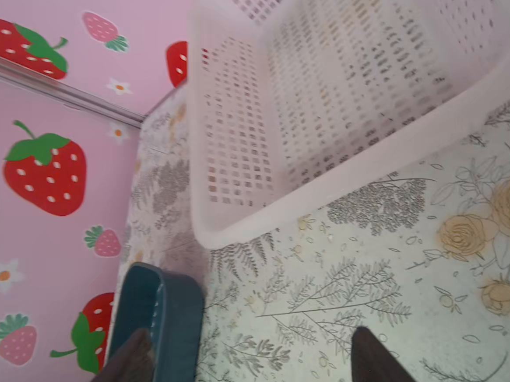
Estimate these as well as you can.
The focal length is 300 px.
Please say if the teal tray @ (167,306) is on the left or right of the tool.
Left.
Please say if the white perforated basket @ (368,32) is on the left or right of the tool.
Right.
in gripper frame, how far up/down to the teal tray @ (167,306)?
Down 20.5 centimeters.
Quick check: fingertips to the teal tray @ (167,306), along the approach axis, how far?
Roughly 19.6 centimeters.
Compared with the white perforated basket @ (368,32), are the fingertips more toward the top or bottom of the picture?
Bottom.
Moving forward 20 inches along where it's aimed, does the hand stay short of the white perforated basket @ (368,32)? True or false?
False.
